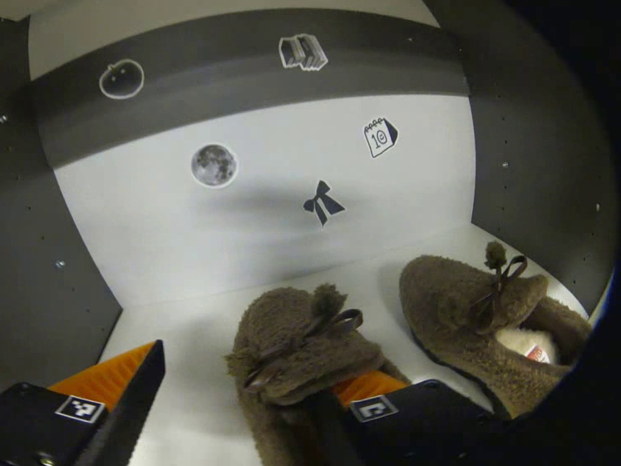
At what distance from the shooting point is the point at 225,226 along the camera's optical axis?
0.250 m

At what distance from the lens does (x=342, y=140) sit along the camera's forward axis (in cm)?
25.1

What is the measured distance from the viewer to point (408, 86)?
0.814ft

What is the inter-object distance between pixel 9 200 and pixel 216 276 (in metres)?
0.227

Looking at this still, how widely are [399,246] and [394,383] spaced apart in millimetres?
258

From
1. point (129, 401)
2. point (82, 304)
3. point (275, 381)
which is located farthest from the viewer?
point (82, 304)

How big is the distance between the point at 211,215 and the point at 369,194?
17.0 centimetres

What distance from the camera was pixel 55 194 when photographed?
0.163 metres

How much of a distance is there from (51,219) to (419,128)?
405 millimetres

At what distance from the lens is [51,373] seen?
10.0cm

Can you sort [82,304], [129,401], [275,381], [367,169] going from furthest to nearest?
[367,169] → [82,304] → [275,381] → [129,401]

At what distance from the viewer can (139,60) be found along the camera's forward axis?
5.99 inches

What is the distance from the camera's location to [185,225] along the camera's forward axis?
0.236m

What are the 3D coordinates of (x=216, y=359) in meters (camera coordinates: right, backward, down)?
(-0.074, -0.198, 0.128)

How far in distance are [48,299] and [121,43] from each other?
0.276 metres

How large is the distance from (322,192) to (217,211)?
0.351 ft

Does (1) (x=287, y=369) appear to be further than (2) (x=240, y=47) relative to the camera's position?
No

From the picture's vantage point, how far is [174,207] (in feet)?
0.738

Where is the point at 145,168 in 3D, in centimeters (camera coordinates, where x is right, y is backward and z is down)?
(-14.6, -19.9, -6.8)

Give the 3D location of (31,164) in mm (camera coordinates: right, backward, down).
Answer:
(-240, -128, -72)

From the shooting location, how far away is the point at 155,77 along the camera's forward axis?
0.547 ft

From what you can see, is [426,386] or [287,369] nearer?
[426,386]

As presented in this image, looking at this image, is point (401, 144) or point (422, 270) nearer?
point (422, 270)
